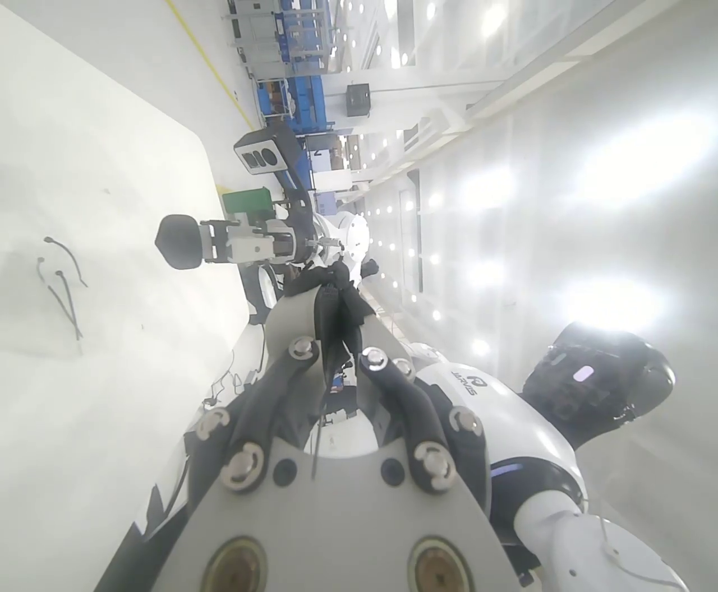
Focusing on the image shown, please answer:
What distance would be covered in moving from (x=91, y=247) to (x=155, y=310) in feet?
0.41

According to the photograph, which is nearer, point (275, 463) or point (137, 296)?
point (275, 463)

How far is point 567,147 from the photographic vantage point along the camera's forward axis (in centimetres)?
248.6

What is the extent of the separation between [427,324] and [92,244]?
6.46 meters

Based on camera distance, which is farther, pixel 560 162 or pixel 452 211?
pixel 452 211

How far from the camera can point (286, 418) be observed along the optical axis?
79 millimetres

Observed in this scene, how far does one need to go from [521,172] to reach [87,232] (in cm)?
397.1

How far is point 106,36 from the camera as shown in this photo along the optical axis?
1242 mm

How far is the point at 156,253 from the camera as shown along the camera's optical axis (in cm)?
41.8

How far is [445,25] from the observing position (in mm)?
4136

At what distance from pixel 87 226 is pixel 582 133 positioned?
139.79 inches

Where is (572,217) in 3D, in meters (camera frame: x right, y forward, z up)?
(2.275, 2.509, 0.764)

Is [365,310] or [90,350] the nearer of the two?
[365,310]

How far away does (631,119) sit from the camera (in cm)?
199.9

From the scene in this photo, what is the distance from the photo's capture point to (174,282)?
459mm

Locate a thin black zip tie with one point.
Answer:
[317,443]

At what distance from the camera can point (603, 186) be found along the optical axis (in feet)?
7.05

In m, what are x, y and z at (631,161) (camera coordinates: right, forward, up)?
(2.183, 1.907, 1.008)
